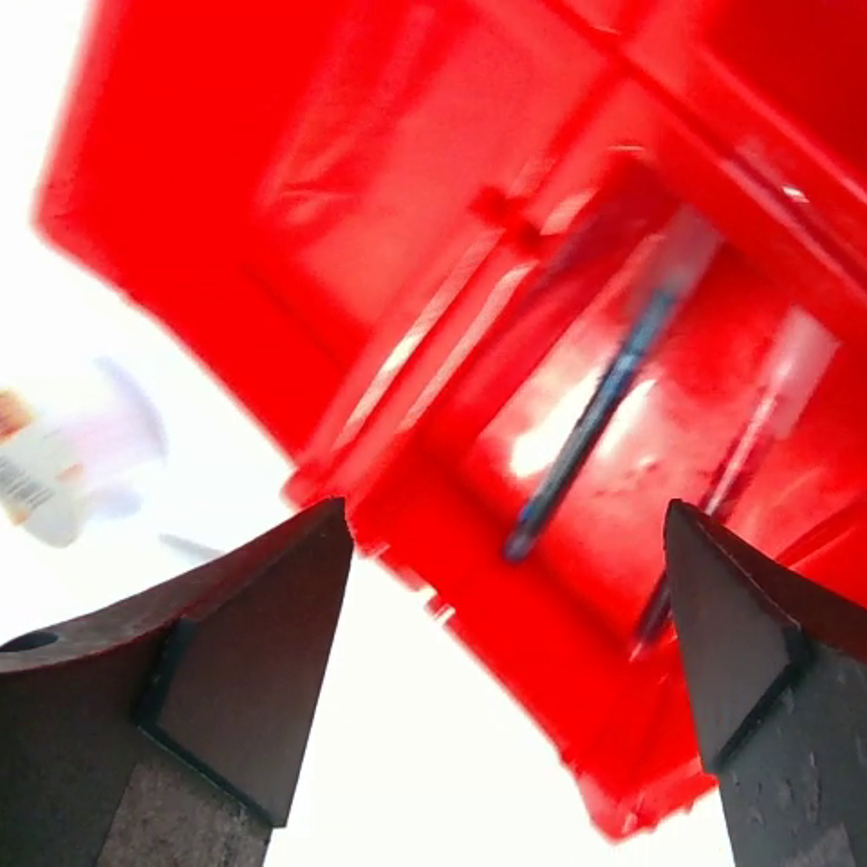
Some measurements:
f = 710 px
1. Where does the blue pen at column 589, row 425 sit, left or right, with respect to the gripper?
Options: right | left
right
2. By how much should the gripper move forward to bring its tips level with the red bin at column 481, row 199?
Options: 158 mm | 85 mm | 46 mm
46 mm
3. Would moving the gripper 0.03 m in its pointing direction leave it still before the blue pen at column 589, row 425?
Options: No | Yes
Yes
